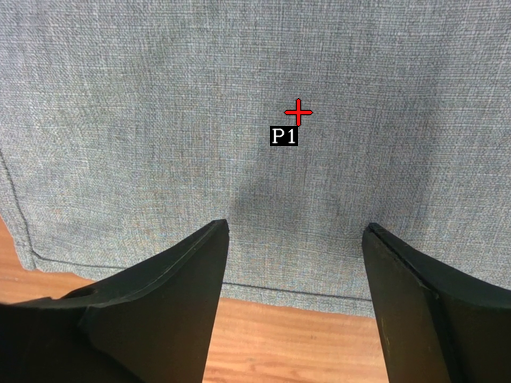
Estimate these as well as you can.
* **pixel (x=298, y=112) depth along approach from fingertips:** 0.028 m
